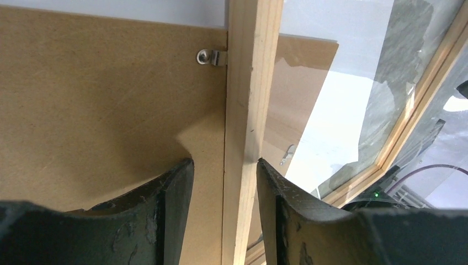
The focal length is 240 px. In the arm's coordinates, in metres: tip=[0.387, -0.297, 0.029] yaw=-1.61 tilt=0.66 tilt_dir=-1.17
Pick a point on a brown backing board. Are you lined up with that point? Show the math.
Brown backing board: at (112, 101)
Spot straight below the gripper: (211, 149)
Error right in the image ≈ -0.049 m
Error up in the image ≈ 0.051 m
Image right, in the arm's axes = (cos(yaw), sin(yaw)) = (cos(-1.61), sin(-1.61)) = (-0.039, -0.999)
Image up, in the arm's axes = (-sin(yaw), cos(yaw)) = (0.999, -0.039)
Move = error right * image right + error up * image up = -0.049 * (-0.039, -0.999) + 0.051 * (0.999, -0.039) = (0.053, 0.047) m
Goal = tip + move = (0.387, -0.297) + (0.053, 0.047) = (0.440, -0.250) m
Distance to move = sqrt(0.053^2 + 0.047^2) = 0.071 m
Lined up (within 0.02 m)? 0.071 >= 0.02, so no
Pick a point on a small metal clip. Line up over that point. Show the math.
Small metal clip: at (215, 57)
Spot straight below the gripper: (211, 149)
Error right in the image ≈ 0.003 m
Error up in the image ≈ 0.062 m
Image right, in the arm's axes = (cos(yaw), sin(yaw)) = (cos(-1.61), sin(-1.61)) = (-0.039, -0.999)
Image up, in the arm's axes = (-sin(yaw), cos(yaw)) = (0.999, -0.039)
Move = error right * image right + error up * image up = 0.003 * (-0.039, -0.999) + 0.062 * (0.999, -0.039) = (0.062, -0.005) m
Goal = tip + move = (0.387, -0.297) + (0.062, -0.005) = (0.449, -0.302) m
Distance to move = sqrt(0.062^2 + (-0.005)^2) = 0.062 m
Already lined up (within 0.02 m)? 0.062 >= 0.02, so no
